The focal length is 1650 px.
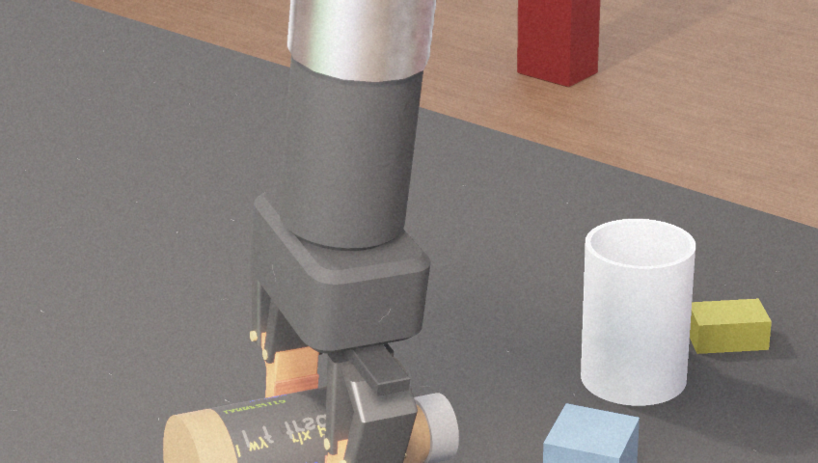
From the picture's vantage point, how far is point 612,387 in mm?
994

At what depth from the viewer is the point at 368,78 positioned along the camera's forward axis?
59.3 centimetres

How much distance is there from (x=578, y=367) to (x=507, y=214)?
22.3cm

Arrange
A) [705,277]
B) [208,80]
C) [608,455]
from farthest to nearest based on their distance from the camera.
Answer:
1. [208,80]
2. [705,277]
3. [608,455]

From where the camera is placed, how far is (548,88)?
363.4cm

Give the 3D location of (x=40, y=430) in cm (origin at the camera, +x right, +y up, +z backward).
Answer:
(-21.9, -11.8, -98.1)

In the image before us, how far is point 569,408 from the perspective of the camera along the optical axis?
91.6 cm

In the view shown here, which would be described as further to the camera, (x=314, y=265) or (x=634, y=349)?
(x=634, y=349)

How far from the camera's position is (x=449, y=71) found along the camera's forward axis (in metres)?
3.734

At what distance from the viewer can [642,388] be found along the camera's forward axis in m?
0.988

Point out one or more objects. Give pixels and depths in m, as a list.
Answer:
- mug (637,311): 0.965 m
- block (729,326): 1.039 m

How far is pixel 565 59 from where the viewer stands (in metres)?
3.607

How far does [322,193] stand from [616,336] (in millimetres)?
398

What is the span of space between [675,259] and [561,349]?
10.0 cm

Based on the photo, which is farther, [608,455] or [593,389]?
[593,389]

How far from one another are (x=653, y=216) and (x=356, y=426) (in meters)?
0.630

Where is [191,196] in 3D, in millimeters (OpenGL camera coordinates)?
(-167, 27, -1270)

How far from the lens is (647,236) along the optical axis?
3.316ft
